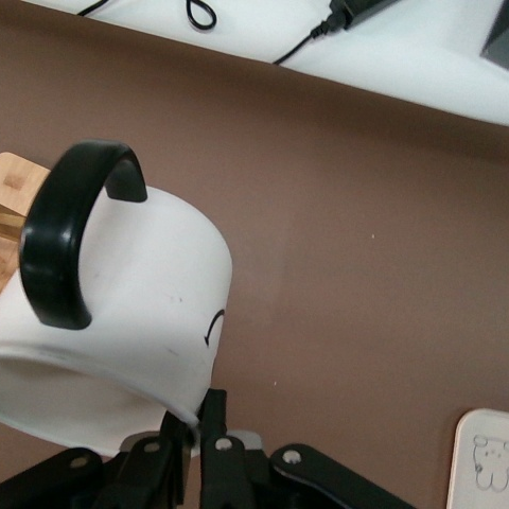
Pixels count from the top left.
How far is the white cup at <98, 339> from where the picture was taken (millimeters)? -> around 127mm
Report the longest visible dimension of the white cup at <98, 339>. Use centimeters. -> around 11.8cm
